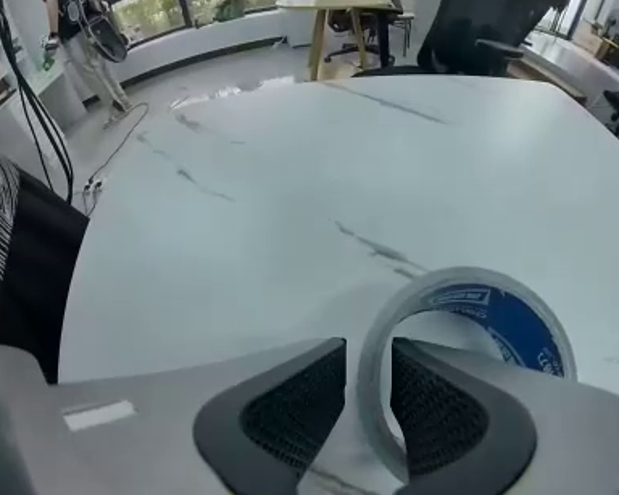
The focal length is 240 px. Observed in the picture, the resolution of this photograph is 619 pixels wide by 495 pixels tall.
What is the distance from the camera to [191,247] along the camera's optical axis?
6.76 inches

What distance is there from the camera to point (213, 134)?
0.772 ft

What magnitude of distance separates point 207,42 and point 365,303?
364.2 cm

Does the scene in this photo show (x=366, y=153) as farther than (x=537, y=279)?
Yes

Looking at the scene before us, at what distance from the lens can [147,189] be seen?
0.209m

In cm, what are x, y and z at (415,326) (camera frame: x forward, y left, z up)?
(12.3, -5.6, -4.5)

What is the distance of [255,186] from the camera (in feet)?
0.626

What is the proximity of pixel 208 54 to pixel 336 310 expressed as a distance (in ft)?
11.974

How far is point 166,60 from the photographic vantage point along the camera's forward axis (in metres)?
2.470

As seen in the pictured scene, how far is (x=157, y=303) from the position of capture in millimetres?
155

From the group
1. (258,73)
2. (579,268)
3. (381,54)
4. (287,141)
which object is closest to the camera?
(579,268)

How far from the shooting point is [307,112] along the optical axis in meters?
0.235

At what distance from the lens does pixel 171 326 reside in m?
0.146

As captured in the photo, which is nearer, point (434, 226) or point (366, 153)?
point (434, 226)

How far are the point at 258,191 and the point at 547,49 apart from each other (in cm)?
444.6

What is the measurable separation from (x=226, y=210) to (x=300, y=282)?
0.083m

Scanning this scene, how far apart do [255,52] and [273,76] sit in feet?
2.937

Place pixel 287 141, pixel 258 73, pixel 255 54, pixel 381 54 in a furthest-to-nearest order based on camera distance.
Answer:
pixel 255 54 > pixel 258 73 > pixel 381 54 > pixel 287 141

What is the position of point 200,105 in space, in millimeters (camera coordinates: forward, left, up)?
(271, 143, 170)

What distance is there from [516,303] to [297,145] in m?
0.203

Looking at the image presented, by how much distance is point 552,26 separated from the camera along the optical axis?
1.746 meters

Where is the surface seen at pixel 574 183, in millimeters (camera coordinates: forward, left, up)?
(147, -264, 60)

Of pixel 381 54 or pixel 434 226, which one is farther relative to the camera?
pixel 381 54
